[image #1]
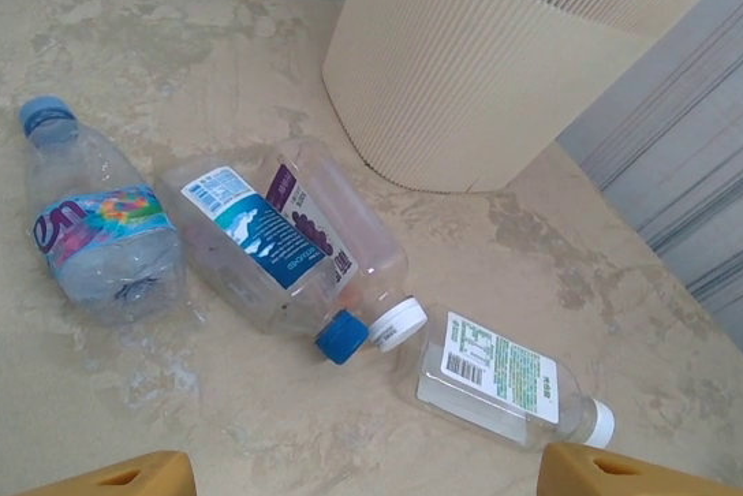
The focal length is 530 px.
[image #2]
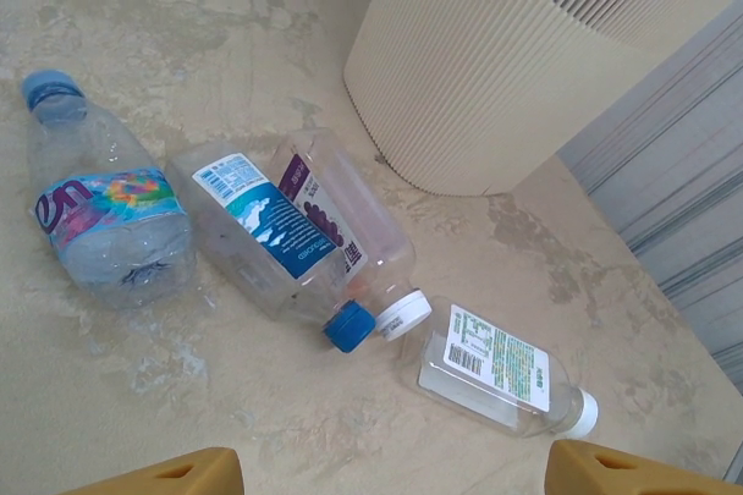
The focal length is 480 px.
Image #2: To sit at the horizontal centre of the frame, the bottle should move right.
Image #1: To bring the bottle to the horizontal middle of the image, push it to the right.
